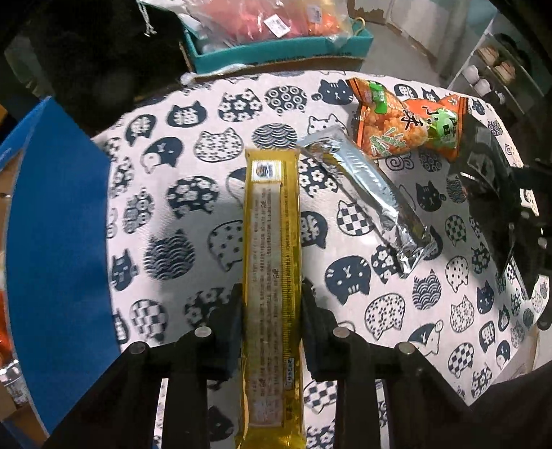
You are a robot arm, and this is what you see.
Q: I need to know which of pixel (161, 272) and pixel (156, 374) is farther from the camera. Answer in a sentence.
A: Given pixel (161, 272) and pixel (156, 374), the farther one from the lens is pixel (161, 272).
Q: Check which of pixel (424, 84) and pixel (250, 146) is farther from the camera. Answer in a sentence.
A: Between pixel (424, 84) and pixel (250, 146), the greater distance from the camera belongs to pixel (424, 84).
Q: Estimate the distance from the camera to pixel (302, 219). Answer in a sentence.
A: The distance between the lens and pixel (302, 219) is 174 mm.
Q: Compared with pixel (314, 120), is pixel (214, 177) farther from the camera?
A: no
Q: Roughly how far is pixel (161, 272) from pixel (302, 219) in the actual scene? Answer in a sentence.
A: In the real scene, pixel (161, 272) and pixel (302, 219) are separated by 115 mm, point to point.
Q: Compute the norm of the vector from pixel (156, 374) to pixel (250, 146). Answer in a sentence.
A: The distance separating pixel (156, 374) and pixel (250, 146) is roughly 177 mm.
